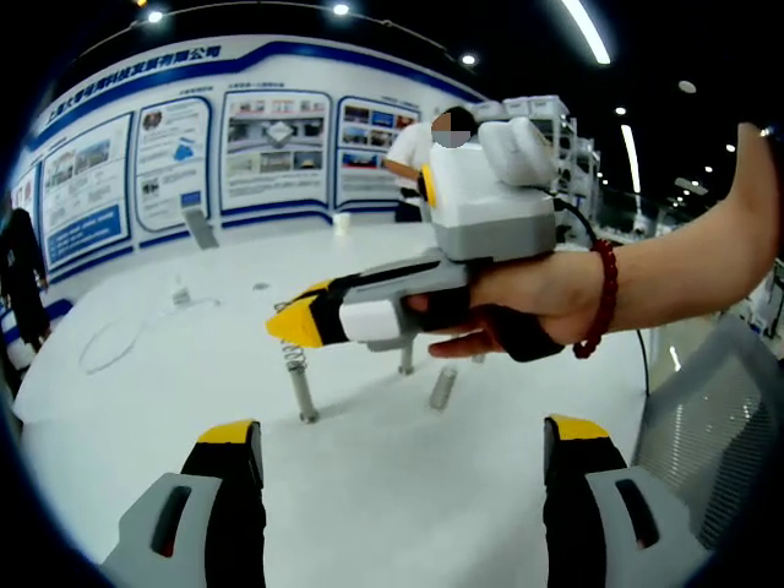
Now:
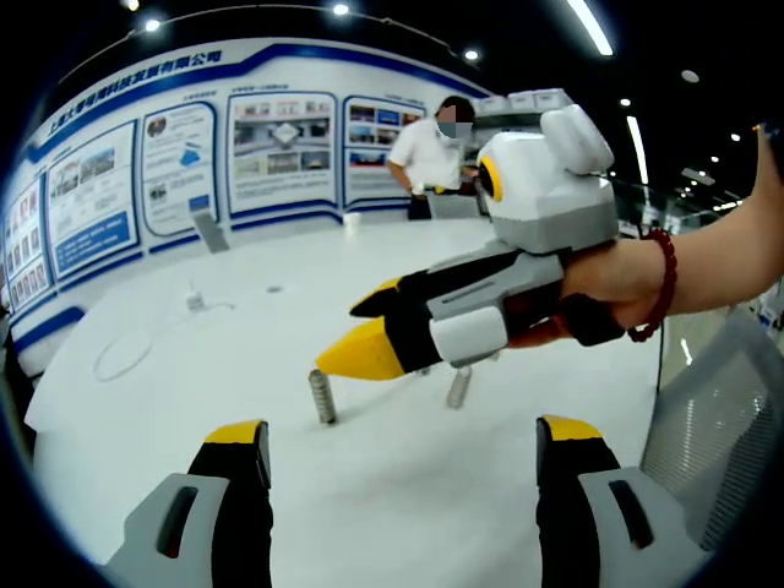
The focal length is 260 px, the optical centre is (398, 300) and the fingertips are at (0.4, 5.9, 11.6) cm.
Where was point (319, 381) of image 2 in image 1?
[298, 377]
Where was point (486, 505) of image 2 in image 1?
[475, 503]
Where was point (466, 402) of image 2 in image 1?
[448, 403]
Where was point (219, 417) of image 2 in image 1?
[208, 415]
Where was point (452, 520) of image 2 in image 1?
[441, 518]
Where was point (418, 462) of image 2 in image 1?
[400, 462]
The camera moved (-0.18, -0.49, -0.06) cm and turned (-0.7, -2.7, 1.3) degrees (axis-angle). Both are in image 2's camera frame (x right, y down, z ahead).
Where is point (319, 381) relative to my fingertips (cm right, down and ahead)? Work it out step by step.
Match in image 1: (298, 377)
Lens distortion: small
Corrected for the turn = (298, 377) rotated by (0.7, 2.7, -1.3) degrees = (314, 374)
Disparity in y = 374 - 381 = -7 px, too small to triangulate
Depth by eye ≈ 18.3 cm
Right of the camera ≈ -6.0 cm
Down from the camera ≈ 6.1 cm
Offset = (right, down, depth) - fingertips = (-6.0, 6.1, 18.3) - (0.4, 5.9, 11.6) = (-6.4, 0.2, 6.7) cm
Would the fingertips close on that exact spot? no
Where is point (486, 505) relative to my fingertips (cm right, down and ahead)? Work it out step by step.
Match in image 1: (475, 503)
Lens distortion: too large to triangulate
Depth by eye ≈ 13.2 cm
Right of the camera ≈ 6.2 cm
Down from the camera ≈ 14.3 cm
Offset = (right, down, depth) - fingertips = (6.2, 14.3, 13.2) - (0.4, 5.9, 11.6) = (5.8, 8.4, 1.6) cm
Would the fingertips close on that exact spot? no
